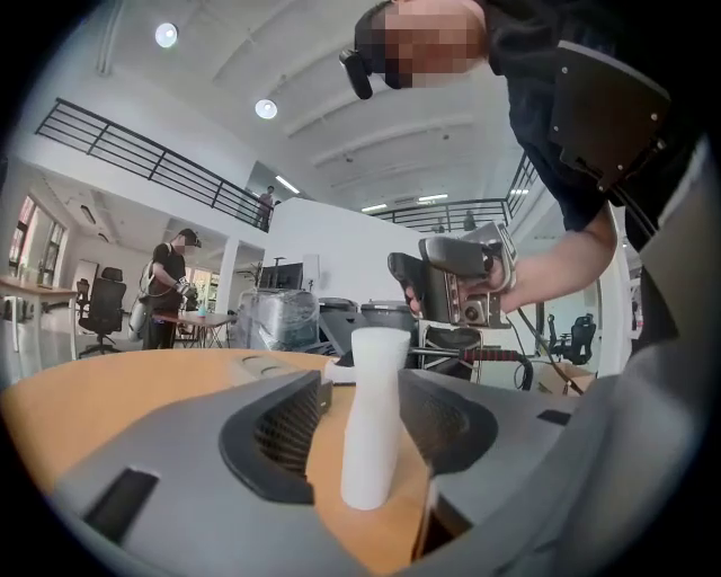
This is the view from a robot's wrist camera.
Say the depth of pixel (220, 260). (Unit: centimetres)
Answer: 684.9
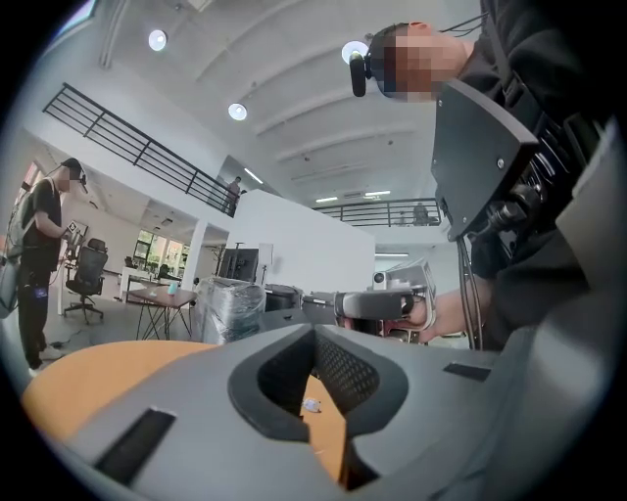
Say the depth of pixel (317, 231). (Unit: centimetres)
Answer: 371.5
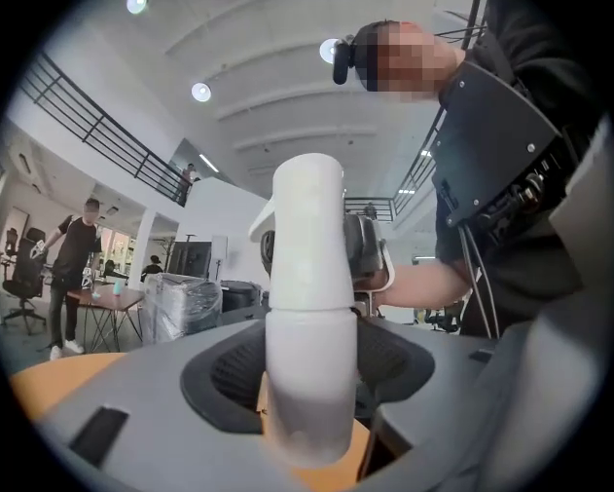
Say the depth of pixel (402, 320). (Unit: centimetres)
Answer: 552.9
